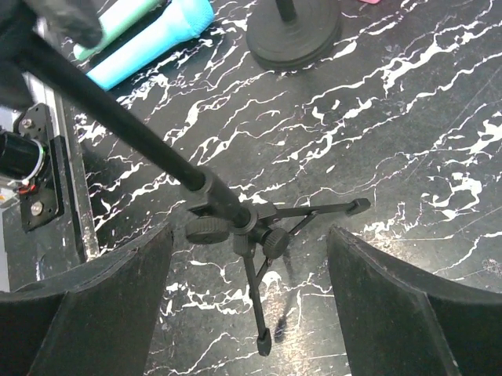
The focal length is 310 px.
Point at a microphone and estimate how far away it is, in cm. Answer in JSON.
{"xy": [185, 19], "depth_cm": 36.7}
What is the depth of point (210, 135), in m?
0.360
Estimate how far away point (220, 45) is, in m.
0.389
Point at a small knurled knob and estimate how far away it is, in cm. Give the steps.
Location: (278, 239)
Opposite edges: (268, 258), (283, 229)
Size in pixels = √((283 - 268)² + (258 - 229)²) = 33 px
Physical size ≈ 2.3 cm
Depth = focal length · physical size / size in pixels = 310 · 2.3 / 33 = 21.6 cm
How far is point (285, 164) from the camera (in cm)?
31.9
